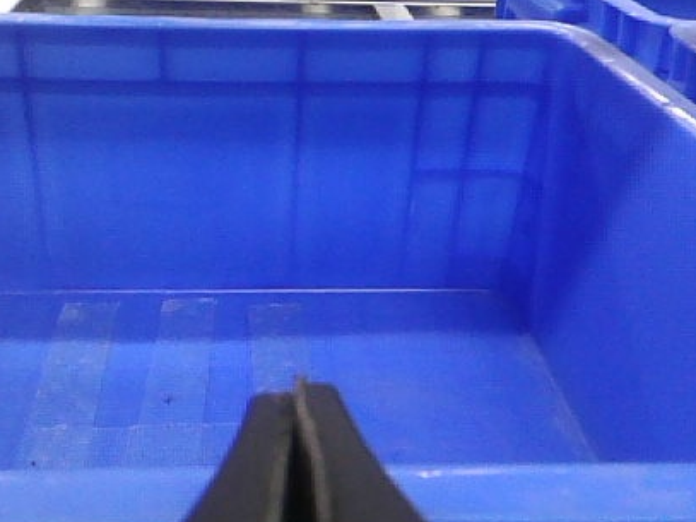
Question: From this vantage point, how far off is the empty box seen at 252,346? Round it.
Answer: Maybe 42 centimeters.

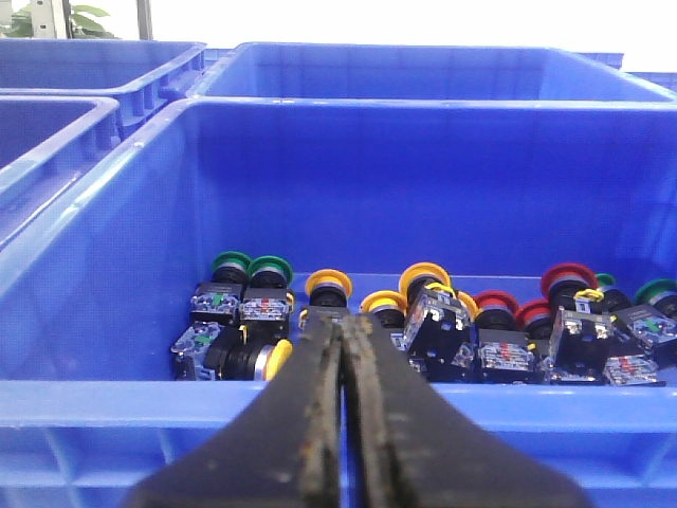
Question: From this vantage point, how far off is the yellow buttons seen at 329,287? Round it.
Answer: Maybe 41 centimeters.

